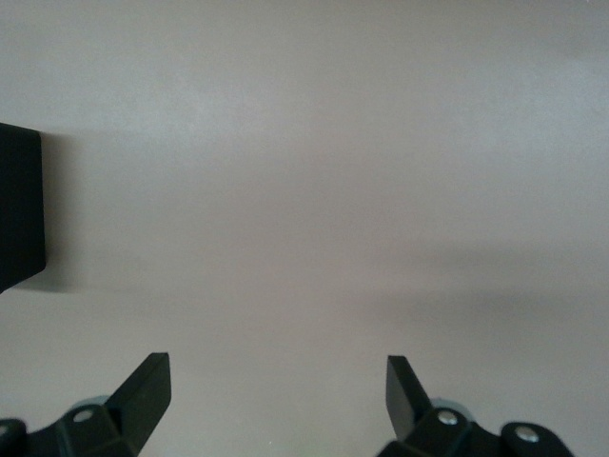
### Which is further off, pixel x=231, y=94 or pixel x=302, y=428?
Pixel x=302, y=428

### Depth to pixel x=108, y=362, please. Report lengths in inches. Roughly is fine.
24 inches

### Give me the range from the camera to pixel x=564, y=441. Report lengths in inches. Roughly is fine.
23 inches

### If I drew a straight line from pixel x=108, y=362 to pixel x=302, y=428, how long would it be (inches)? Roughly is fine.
14 inches

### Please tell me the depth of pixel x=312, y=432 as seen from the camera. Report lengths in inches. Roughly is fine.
24 inches

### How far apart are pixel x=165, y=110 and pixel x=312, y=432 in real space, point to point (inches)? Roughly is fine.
22 inches

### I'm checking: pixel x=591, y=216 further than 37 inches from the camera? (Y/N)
N

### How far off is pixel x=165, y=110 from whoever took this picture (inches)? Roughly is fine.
21 inches

